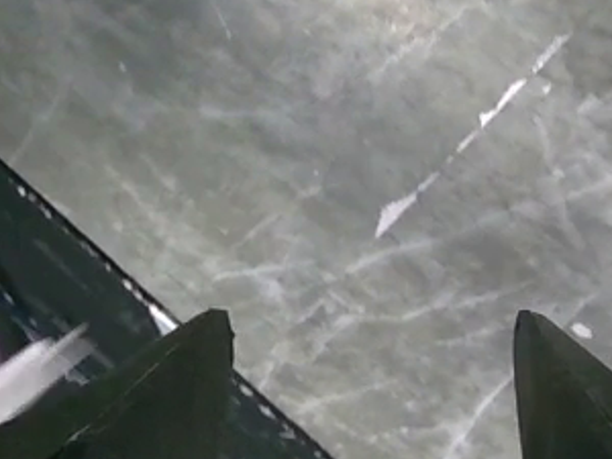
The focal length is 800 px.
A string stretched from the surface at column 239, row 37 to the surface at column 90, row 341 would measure 7 inches.
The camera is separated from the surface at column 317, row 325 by 14 inches.
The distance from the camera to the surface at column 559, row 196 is 11 inches.
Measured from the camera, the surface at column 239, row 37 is 12 inches away.
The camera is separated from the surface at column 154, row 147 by 14 inches.
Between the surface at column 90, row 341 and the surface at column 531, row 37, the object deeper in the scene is the surface at column 90, row 341.
